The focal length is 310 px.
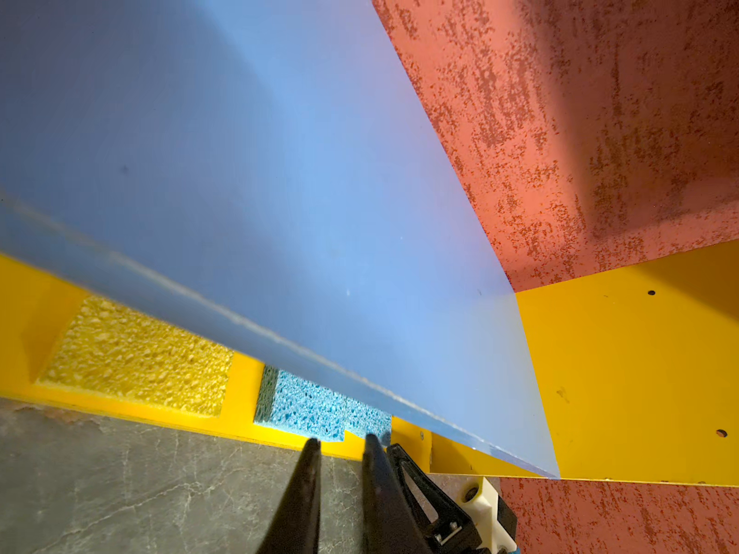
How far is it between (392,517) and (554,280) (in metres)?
0.503

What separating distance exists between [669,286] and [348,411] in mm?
358

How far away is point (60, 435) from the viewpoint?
0.123 metres

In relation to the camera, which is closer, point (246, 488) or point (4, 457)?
point (4, 457)

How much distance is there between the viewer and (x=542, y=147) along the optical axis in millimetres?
327

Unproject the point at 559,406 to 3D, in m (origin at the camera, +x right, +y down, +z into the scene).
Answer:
(0.204, 0.131, 0.359)

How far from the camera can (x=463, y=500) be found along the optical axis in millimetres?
321

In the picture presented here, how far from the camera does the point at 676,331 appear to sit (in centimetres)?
33.7

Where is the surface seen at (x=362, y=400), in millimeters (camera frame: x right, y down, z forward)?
(-2, 30, 81)

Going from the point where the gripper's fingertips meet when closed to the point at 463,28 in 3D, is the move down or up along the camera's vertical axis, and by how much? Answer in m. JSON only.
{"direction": "up", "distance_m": 0.234}

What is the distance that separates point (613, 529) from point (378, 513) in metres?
0.784

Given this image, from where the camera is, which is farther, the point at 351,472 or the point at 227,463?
the point at 351,472

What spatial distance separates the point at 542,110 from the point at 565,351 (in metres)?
0.246

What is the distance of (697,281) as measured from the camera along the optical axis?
346 millimetres

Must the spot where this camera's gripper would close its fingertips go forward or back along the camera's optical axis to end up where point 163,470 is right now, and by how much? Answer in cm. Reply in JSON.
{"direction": "forward", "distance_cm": 5.8}

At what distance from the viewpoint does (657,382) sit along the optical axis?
32.8cm

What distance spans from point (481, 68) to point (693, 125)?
19.9cm

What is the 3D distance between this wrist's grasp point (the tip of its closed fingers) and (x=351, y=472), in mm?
218

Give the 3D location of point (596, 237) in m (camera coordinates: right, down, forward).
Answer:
(0.282, -0.047, 0.417)

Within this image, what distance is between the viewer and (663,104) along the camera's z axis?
0.290 m

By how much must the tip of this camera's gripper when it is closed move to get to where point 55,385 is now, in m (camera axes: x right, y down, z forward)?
(-0.113, -0.011, 0.014)

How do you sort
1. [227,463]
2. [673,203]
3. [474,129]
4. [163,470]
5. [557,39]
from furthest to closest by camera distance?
[673,203] > [474,129] > [557,39] > [227,463] > [163,470]

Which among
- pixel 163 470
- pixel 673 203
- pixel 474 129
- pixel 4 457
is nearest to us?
pixel 4 457

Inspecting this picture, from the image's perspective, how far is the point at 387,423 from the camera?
0.305 m

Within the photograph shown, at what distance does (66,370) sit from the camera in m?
0.110

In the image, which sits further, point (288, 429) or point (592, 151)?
point (592, 151)
